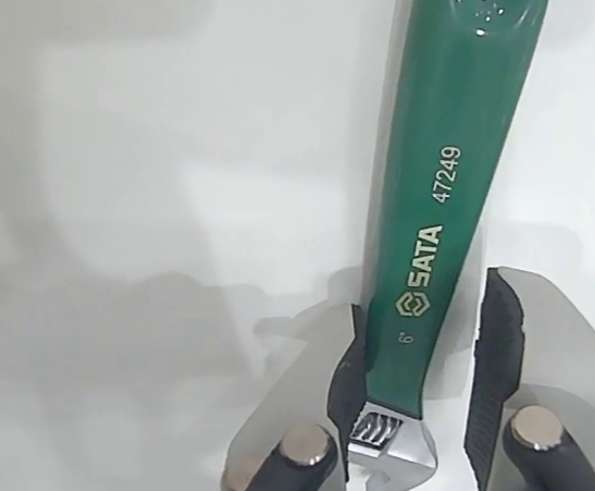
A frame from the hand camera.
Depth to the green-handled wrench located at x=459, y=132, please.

85 mm

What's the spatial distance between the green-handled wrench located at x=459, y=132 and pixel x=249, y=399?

91 mm

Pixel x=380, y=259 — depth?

104 mm

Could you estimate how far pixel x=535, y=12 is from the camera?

75 mm

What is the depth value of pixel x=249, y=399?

142 mm

